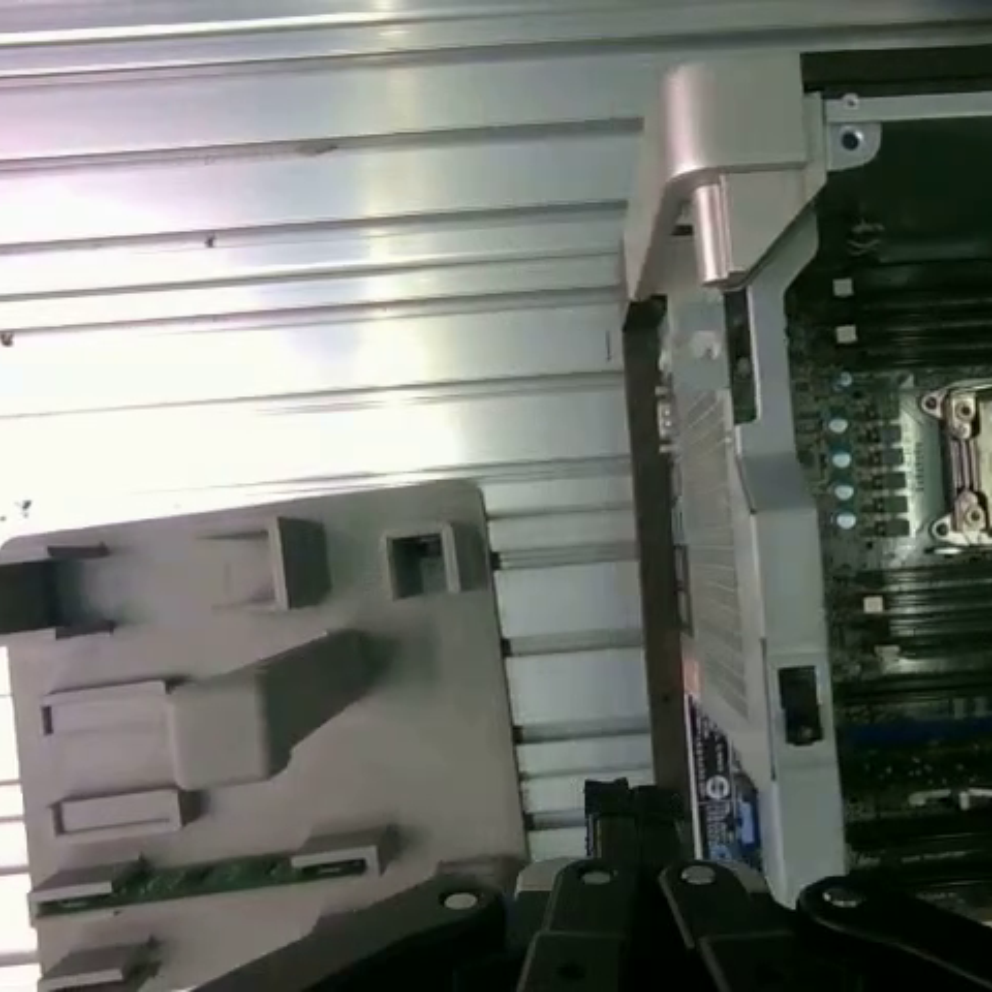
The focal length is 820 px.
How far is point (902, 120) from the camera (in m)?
0.21
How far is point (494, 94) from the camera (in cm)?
37.8
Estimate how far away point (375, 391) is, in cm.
37.4
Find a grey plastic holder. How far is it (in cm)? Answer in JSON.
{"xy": [401, 724], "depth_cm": 36.3}
